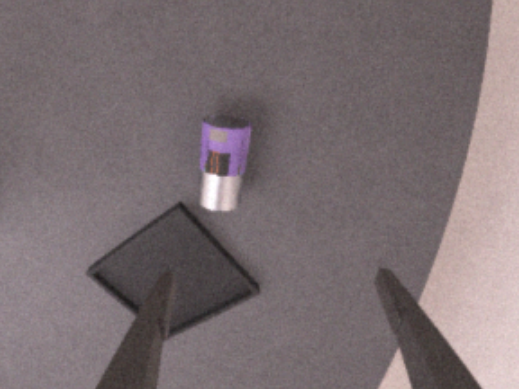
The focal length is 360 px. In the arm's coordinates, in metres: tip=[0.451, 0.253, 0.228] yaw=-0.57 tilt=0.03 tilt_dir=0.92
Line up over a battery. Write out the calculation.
Battery: pixel (222, 161)
Going straight down, the gripper lands at: (257, 130)
Error right in the image ~ -0.025 m
Error up in the image ~ -0.010 m
Image right, in the arm's axes = (cos(yaw), sin(yaw)) = (cos(-0.57), sin(-0.57)) = (0.842, -0.540)
Image up, in the arm's axes = (-sin(yaw), cos(yaw)) = (0.540, 0.842)
Move = error right * image right + error up * image up = -0.025 * (0.842, -0.540) + (-0.010) * (0.540, 0.842) = (-0.026, 0.005) m
Goal = tip + move = (0.451, 0.253) + (-0.026, 0.005) = (0.425, 0.258) m
Length of the move = sqrt((-0.026)**2 + 0.005**2) = 0.026 m
Lined up to begin with (within 0.02 m)? 0.026 >= 0.02, so no
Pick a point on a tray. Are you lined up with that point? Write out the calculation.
Tray: pixel (191, 260)
Going straight down, the gripper lands at: (257, 130)
Error right in the image ~ -0.056 m
Error up in the image ~ -0.117 m
Image right, in the arm's axes = (cos(yaw), sin(yaw)) = (cos(-0.57), sin(-0.57)) = (0.842, -0.540)
Image up, in the arm's axes = (-sin(yaw), cos(yaw)) = (0.540, 0.842)
Move = error right * image right + error up * image up = -0.056 * (0.842, -0.540) + (-0.117) * (0.540, 0.842) = (-0.110, -0.068) m
Goal = tip + move = (0.451, 0.253) + (-0.110, -0.068) = (0.341, 0.185) m
Length of the move = sqrt((-0.110)**2 + (-0.068)**2) = 0.129 m
Lined up (within 0.02 m)? 0.129 >= 0.02, so no
